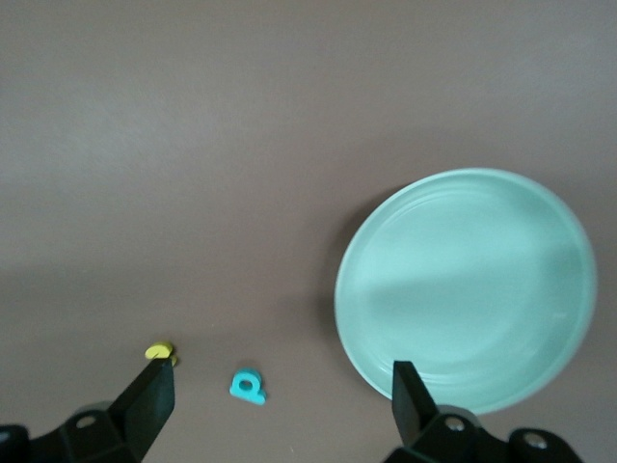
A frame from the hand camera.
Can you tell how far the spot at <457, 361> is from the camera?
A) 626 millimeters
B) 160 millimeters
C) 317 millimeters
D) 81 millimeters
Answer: C
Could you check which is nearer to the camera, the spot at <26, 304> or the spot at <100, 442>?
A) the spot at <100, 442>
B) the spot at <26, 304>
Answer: A
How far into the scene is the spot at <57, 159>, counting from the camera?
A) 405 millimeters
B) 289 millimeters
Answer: B
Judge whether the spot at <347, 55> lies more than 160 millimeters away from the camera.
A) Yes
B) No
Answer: A
